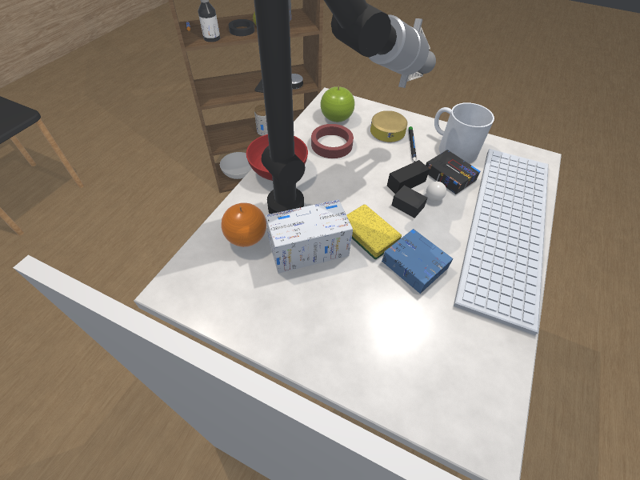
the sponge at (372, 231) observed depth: 689 mm
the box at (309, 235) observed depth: 610 mm
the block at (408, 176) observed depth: 766 mm
